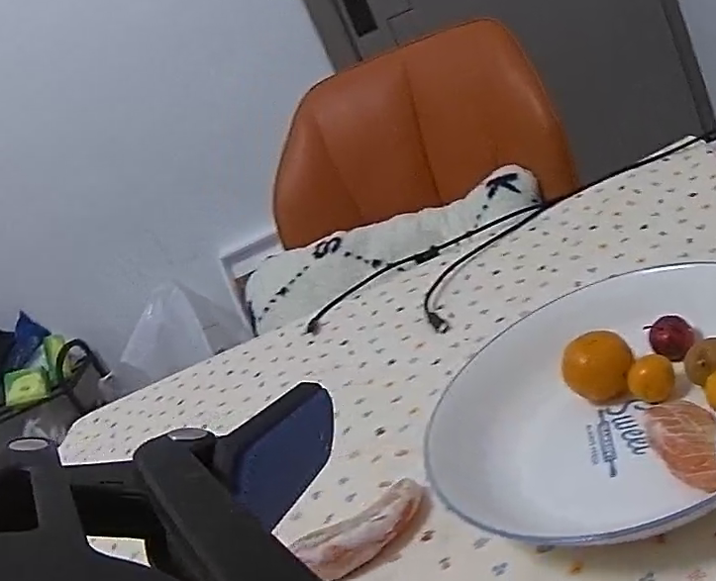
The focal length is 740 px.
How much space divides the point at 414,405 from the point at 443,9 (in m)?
1.477

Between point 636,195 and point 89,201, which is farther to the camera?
point 89,201

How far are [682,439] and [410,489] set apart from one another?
15.5 cm

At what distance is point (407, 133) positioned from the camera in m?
1.095

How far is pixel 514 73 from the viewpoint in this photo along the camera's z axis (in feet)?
3.072

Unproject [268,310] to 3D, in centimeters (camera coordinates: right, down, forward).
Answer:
(-13.2, 3.0, 108.6)

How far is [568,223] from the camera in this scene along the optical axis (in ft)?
2.053

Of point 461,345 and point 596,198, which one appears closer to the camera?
point 461,345

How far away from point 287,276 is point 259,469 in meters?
0.985

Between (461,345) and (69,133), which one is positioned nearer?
(461,345)

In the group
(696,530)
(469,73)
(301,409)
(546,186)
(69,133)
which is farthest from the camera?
(69,133)

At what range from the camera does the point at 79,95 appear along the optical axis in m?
1.855

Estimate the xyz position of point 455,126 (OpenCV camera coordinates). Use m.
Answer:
(0.137, -0.237, 1.043)

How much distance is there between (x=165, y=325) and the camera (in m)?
1.838

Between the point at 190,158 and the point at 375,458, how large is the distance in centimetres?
159.1

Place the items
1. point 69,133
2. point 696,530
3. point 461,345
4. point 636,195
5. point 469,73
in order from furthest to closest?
point 69,133 > point 469,73 > point 636,195 > point 461,345 > point 696,530

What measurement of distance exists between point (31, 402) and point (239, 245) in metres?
0.755

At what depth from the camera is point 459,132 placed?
3.421ft

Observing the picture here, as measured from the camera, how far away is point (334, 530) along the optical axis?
39.5cm

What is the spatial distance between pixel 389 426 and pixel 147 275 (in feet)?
5.521

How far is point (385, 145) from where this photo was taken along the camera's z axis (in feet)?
3.631

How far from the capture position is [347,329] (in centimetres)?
65.9

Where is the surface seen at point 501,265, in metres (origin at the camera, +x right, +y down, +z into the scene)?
(0.121, -0.021, 0.619)
